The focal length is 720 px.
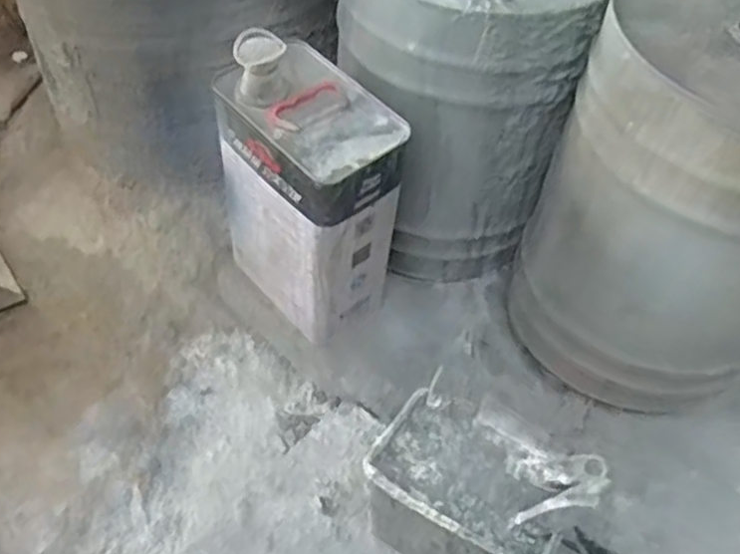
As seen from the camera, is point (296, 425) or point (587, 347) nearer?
point (587, 347)

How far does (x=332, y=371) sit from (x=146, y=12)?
448 millimetres

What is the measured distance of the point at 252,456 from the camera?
777 mm

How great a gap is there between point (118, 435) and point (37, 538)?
0.132 metres

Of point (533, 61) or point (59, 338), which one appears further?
point (59, 338)

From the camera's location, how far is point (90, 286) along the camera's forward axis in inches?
36.82

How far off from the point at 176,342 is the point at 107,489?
0.201 meters

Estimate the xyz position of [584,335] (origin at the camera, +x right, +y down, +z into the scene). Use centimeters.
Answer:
(19.8, 5.5, 68.1)

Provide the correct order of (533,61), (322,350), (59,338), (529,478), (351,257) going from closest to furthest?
1. (529,478)
2. (533,61)
3. (351,257)
4. (322,350)
5. (59,338)

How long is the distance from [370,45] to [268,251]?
229mm

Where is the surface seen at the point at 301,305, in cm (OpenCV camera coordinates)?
(-7.2, 3.0, 75.3)

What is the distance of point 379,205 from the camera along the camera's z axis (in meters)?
0.665

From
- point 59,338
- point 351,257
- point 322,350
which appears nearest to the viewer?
point 351,257

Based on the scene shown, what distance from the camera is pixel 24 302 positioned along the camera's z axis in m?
0.921

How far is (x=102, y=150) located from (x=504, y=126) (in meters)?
0.585

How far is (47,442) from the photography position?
776 millimetres

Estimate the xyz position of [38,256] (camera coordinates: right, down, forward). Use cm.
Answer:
(-46.1, -2.9, 97.8)

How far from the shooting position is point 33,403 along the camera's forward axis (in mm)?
816

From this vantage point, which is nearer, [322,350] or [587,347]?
[587,347]

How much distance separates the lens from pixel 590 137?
611 millimetres

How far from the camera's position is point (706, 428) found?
735mm

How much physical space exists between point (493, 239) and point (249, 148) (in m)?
0.305

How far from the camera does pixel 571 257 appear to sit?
66.7 centimetres
